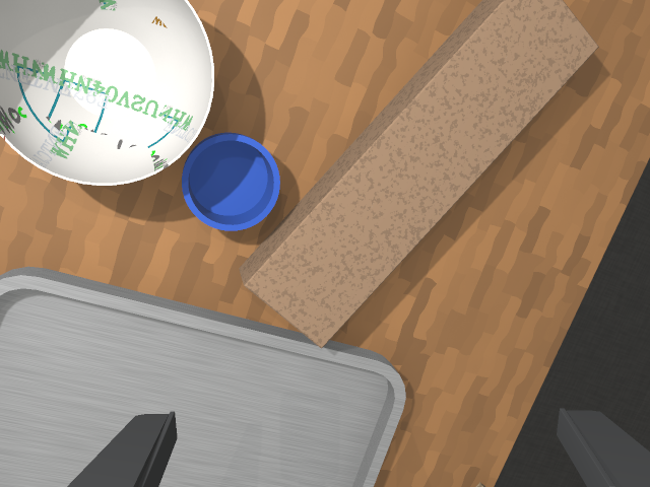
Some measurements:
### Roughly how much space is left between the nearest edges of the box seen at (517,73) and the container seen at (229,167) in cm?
1.5 cm

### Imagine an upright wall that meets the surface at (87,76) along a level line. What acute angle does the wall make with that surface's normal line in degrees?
0°

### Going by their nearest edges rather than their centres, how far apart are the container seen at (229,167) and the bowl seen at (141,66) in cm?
1.0 cm

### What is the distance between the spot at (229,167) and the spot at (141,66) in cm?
7.2 cm

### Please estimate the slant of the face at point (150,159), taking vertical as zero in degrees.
22°

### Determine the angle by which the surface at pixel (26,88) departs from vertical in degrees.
37°

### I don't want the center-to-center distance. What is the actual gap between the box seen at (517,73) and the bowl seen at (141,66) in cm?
7.3 cm

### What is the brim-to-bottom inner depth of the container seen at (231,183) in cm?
2.3 cm

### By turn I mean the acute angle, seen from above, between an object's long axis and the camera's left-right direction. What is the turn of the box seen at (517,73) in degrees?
46°

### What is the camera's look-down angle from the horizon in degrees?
72°

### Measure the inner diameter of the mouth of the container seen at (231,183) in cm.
4.6 cm

